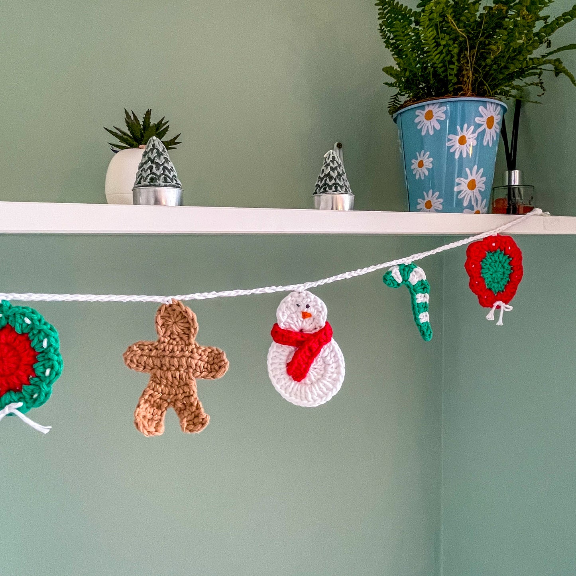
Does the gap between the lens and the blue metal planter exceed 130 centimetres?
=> no
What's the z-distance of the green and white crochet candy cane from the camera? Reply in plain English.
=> From the viewpoint of this photo, the green and white crochet candy cane is 92.4 centimetres away.
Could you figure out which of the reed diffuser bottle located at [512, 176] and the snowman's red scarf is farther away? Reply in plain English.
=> Between the reed diffuser bottle located at [512, 176] and the snowman's red scarf, the object deeper in the scene is the reed diffuser bottle.
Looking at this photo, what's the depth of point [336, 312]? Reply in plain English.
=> Point [336, 312] has a depth from the camera of 118.0 centimetres.
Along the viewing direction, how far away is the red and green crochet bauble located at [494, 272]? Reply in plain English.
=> The camera is separated from the red and green crochet bauble located at [494, 272] by 95.6 centimetres.
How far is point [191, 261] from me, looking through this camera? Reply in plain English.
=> The camera is separated from point [191, 261] by 108.2 centimetres.
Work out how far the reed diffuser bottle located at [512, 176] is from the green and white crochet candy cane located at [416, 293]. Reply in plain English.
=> From the reed diffuser bottle located at [512, 176] to the green and white crochet candy cane located at [416, 293] it is 24.4 centimetres.
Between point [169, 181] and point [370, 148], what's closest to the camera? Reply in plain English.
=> Between point [169, 181] and point [370, 148], the one more in the foreground is point [169, 181].
